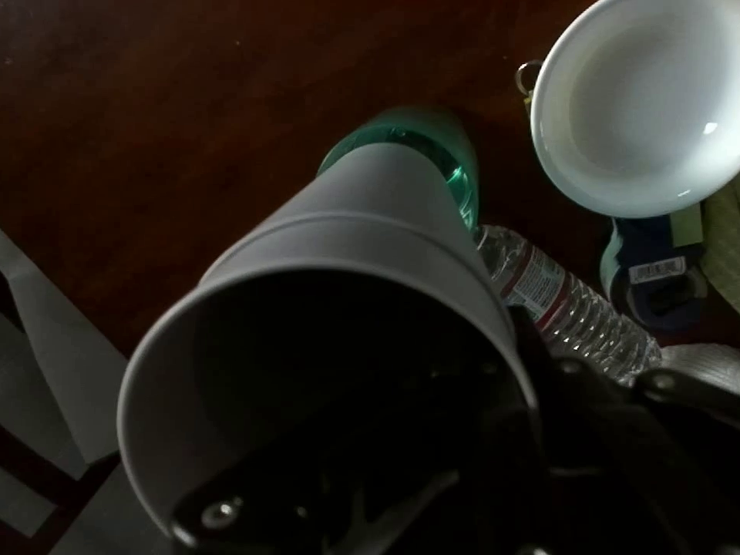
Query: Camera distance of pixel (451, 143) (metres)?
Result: 0.333m or so.
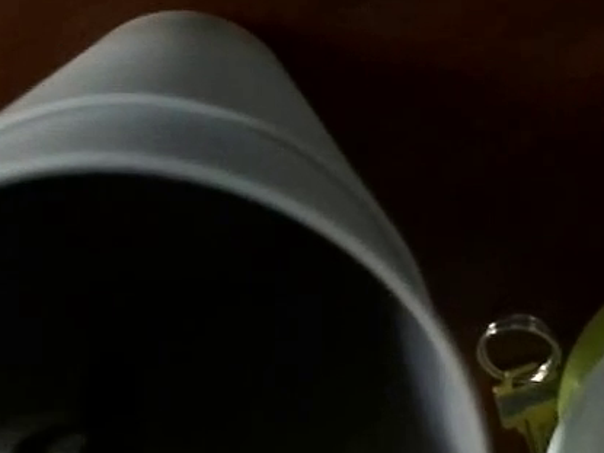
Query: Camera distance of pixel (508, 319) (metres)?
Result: 0.335m or so.
